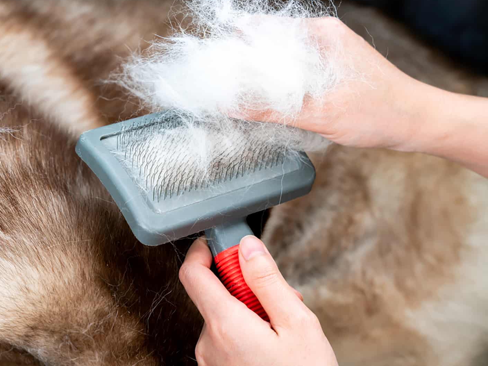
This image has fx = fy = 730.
Can you measure the brush neck at (227,235) to the gray plastic brush frame at (193,211) in inches? Round it. Say it as you would aloud.
Answer: one inch
Give the true size of the gray plastic brush frame along its longest axis. Report lengths in inches. Round it. Say it as you would aloud.
Answer: four inches
I want to know how far the gray plastic brush frame is from the camera. Report lengths in inches. Round it. Say it as you would aloud.
Answer: thirteen inches
How far away from the viewer does the brush neck sit in inches? Round it. Say it as you would aloud.
Answer: thirteen inches
